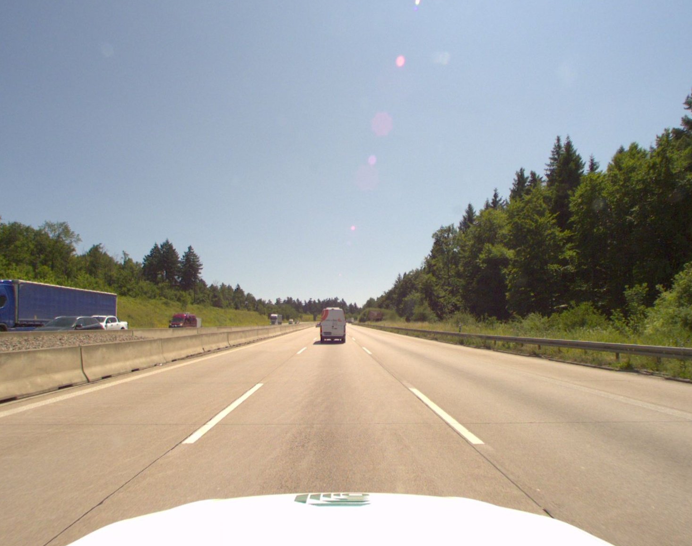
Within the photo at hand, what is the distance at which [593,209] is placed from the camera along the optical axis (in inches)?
2173

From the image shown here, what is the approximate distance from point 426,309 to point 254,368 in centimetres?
6282

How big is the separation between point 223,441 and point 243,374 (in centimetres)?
812

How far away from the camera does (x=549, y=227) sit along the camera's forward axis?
186 feet

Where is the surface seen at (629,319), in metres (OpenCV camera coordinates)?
(13.04, 2.24, 21.72)

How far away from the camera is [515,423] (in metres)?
6.82

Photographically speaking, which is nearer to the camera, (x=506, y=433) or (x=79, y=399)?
(x=506, y=433)

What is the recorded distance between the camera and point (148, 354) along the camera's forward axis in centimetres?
1641

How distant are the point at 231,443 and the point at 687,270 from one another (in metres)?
20.2

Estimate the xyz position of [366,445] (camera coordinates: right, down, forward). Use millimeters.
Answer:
(246, 2145, 5581)

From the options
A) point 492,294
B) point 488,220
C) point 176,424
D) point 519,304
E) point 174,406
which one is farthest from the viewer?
point 488,220

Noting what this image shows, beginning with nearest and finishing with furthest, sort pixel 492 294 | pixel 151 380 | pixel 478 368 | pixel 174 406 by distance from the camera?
pixel 174 406, pixel 151 380, pixel 478 368, pixel 492 294

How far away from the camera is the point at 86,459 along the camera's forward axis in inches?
193

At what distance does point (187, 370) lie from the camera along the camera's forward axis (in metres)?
14.9

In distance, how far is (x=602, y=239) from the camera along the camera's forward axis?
53.3 m

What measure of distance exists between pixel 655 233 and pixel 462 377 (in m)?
50.5

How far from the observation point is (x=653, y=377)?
1274 cm

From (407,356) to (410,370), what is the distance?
6104mm

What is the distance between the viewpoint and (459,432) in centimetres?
624

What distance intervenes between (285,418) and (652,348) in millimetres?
11781

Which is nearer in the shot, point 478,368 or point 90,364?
point 90,364

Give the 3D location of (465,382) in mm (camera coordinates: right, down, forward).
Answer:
(3031, 2802, 11698)
